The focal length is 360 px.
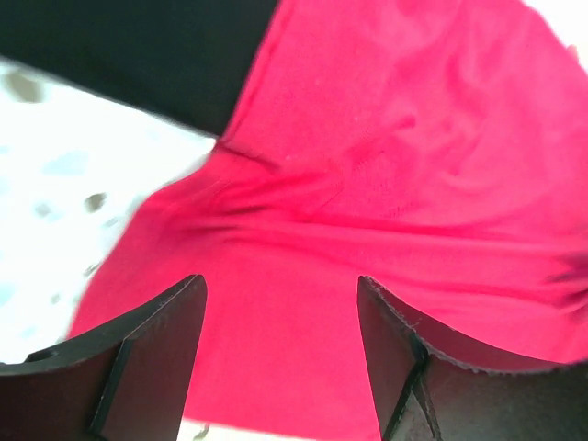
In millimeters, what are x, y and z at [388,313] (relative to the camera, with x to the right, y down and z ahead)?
(25, 26, 102)

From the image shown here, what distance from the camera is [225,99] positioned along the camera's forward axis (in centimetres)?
20.1

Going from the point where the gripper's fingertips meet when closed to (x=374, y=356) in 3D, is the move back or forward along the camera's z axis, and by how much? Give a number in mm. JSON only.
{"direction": "back", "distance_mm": 31}

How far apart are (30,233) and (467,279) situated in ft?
1.043

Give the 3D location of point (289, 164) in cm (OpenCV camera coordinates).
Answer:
(-0.6, -3.5, 21.6)

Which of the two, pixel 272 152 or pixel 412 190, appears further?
pixel 412 190

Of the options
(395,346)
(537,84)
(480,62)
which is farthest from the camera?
(537,84)

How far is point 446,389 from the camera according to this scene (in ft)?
0.205

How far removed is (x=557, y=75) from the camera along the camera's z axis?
1.031ft

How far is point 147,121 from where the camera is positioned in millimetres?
201

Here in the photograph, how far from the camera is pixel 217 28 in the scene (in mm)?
192

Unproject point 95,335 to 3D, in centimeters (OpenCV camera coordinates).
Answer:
(-4.9, 2.7, 8.5)

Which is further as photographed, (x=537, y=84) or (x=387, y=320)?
(x=537, y=84)

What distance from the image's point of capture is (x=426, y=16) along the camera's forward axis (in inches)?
9.48

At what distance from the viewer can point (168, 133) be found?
206 millimetres

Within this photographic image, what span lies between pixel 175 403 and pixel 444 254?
24.7cm

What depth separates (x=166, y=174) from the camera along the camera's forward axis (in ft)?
0.686

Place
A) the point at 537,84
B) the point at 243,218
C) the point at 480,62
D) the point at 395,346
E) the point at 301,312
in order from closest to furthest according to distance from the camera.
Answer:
the point at 395,346
the point at 243,218
the point at 301,312
the point at 480,62
the point at 537,84

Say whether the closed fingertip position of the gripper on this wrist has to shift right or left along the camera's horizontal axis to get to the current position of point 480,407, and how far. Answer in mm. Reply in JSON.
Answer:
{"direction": "right", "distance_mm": 35}

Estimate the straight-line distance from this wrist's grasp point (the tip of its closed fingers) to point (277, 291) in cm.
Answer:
10.0

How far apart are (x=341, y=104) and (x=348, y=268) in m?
0.116

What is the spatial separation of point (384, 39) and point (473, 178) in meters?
0.141

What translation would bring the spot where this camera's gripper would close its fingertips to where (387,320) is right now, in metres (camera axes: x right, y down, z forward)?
(0.033, 0.003, -0.047)

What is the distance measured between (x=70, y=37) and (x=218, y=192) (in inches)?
4.11

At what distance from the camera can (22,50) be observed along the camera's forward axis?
16.7 centimetres

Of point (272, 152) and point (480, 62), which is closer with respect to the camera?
point (272, 152)

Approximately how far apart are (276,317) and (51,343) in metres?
0.133
